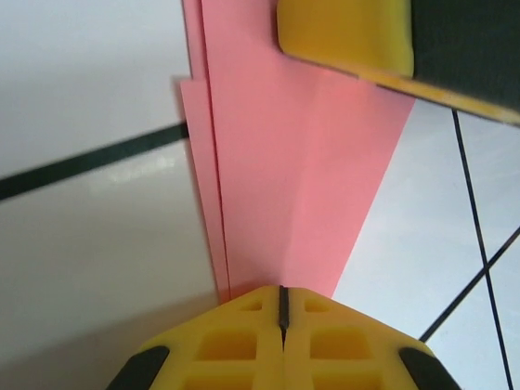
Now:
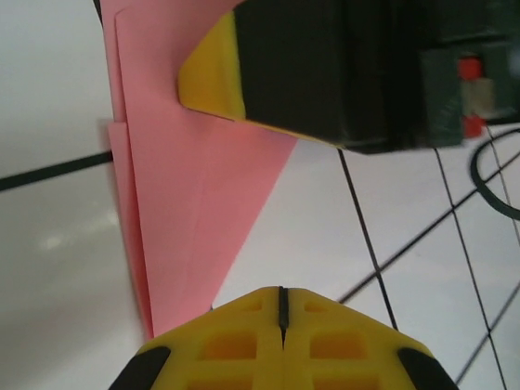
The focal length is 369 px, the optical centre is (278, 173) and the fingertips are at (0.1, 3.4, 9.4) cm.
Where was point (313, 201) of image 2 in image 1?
[426, 185]
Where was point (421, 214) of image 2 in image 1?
out of view
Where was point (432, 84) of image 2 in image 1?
out of view
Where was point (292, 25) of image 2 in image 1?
out of view
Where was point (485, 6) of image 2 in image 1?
out of view
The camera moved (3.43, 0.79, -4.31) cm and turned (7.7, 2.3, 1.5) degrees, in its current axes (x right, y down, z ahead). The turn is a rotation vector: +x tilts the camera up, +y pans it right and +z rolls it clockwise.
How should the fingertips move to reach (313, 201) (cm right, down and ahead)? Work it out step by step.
In image 1: (426, 185)
Lens distortion: small
Without the rotation = (426, 185) rotated by (-7.7, -2.3, -1.5) degrees = (412, 231)
Shift in x = 412 - 313 = 99 px
Pixels from centre = 412 - 278 = 134 px
Depth = (focal length * move right - pixels from centre * move ahead) / shift = (369 * 3.43 - 134 * (-4.31)) / 99 = (1265.67 - (-577.54)) / 99 = 1843.21 / 99 = 18.6 cm
Right of the camera = (x - centre x) * depth / focal length = (313 - 278) * 18.6 / 369 = 1.8 cm
Down from the camera = (y - centre y) * depth / focal length = (201 - 173) * 18.6 / 369 = 1.4 cm
Offset = (right, down, depth) - fingertips = (1.8, 1.4, 18.6) - (0.1, 3.4, 9.4) = (1.7, -2.0, 9.2) cm
Between the fingers? no
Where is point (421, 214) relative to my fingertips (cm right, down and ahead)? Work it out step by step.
In image 1: out of view, so can't triangulate
Estimated depth ≈ 24.3 cm
Right of the camera = (x - centre x) * depth / focal length = (421 - 278) * 24.3 / 369 = 9.4 cm
Down from the camera = (y - centre y) * depth / focal length = (214 - 173) * 24.3 / 369 = 2.7 cm
Offset = (right, down, depth) - fingertips = (9.4, 2.7, 24.3) - (0.1, 3.4, 9.4) = (9.3, -0.7, 14.9) cm
Between the fingers? no
